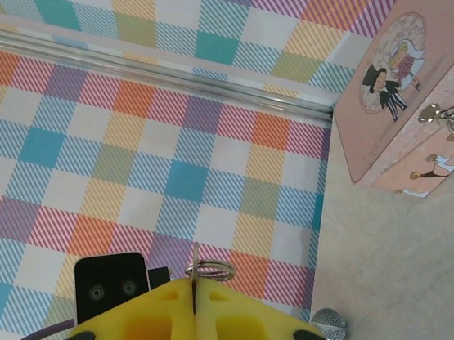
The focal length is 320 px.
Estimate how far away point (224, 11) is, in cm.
58.6
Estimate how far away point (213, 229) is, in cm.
72.6
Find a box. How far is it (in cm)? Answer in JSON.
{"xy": [400, 154], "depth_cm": 35.2}
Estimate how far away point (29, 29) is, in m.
0.774
